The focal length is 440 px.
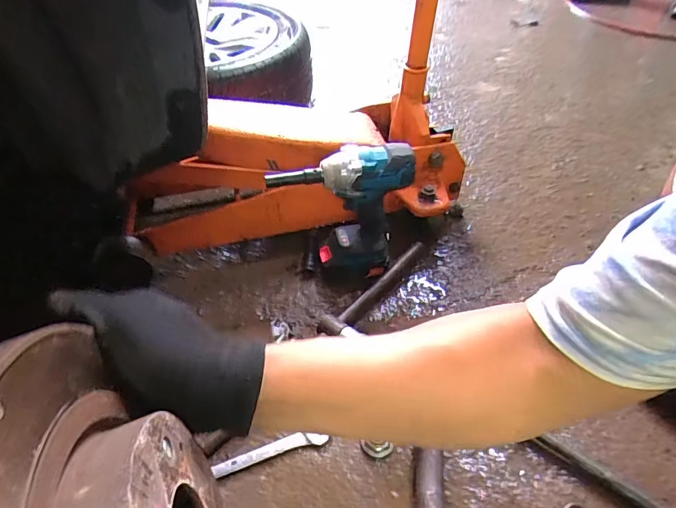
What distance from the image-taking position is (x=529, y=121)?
1083 millimetres

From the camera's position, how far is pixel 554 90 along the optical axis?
1195 mm

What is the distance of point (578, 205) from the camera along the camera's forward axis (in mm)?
858

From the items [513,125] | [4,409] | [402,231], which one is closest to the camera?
[4,409]

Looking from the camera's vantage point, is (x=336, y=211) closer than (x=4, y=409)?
No

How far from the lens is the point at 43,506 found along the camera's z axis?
6.22 inches

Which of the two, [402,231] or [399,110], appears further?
[402,231]

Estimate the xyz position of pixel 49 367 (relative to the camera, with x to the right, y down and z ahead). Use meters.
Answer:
(-0.126, 0.050, 0.191)

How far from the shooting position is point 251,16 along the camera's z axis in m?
1.160

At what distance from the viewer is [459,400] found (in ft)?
0.906

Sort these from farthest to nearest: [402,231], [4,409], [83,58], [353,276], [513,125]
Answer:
1. [513,125]
2. [402,231]
3. [353,276]
4. [83,58]
5. [4,409]

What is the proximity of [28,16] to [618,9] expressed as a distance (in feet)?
6.557

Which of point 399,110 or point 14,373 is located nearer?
point 14,373

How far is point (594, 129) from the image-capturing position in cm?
106.9

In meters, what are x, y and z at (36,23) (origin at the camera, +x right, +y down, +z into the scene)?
(-0.223, -0.170, 0.324)

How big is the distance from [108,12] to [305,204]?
1.539 feet

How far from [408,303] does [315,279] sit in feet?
0.517

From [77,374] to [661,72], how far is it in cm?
157.1

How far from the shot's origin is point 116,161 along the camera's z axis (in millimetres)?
396

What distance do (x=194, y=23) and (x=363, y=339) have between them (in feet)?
0.852

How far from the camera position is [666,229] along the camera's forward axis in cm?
23.2

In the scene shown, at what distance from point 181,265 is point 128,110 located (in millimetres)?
436

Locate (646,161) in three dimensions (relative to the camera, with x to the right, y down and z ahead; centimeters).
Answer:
(66.9, -20.0, 94.9)
